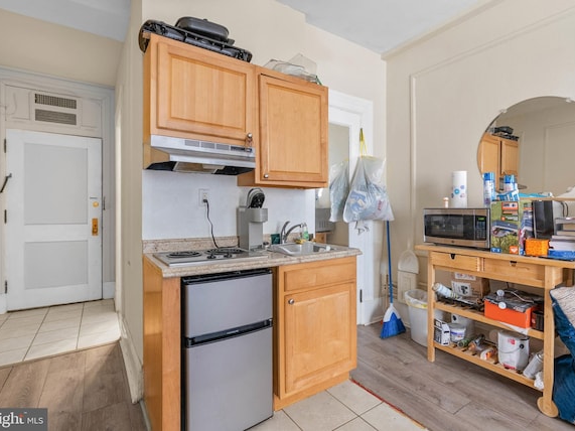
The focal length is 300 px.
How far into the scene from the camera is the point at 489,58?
7.79ft

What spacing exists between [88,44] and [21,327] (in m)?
2.85

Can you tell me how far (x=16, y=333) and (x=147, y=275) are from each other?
7.51 ft

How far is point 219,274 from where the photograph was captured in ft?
5.02

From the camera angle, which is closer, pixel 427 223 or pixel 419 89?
pixel 427 223

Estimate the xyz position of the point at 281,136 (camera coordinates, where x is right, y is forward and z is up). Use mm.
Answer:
(-37, 2054, 534)

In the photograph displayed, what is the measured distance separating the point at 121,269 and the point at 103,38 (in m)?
2.20

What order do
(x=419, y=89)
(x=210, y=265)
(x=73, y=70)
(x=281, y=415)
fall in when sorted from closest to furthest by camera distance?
(x=210, y=265), (x=281, y=415), (x=419, y=89), (x=73, y=70)

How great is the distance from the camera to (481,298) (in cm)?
219

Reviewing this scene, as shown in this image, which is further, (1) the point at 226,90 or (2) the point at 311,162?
(2) the point at 311,162

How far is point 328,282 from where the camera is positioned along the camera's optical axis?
1900mm

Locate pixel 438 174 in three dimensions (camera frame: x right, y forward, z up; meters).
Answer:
(1.40, 2.75, 0.38)

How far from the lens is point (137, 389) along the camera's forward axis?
76.6 inches

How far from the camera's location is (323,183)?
7.46 ft

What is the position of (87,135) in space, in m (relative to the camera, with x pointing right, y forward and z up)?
(-2.52, 3.94, 1.01)

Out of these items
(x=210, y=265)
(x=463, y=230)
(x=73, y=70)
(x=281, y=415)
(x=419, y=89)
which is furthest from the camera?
(x=73, y=70)

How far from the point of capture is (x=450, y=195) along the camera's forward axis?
105 inches

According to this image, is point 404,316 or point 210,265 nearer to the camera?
point 210,265

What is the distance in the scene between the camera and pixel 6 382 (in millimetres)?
2143

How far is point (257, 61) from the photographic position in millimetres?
2354

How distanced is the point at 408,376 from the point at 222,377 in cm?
138

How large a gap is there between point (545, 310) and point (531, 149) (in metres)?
1.17

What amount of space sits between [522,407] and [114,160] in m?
4.72
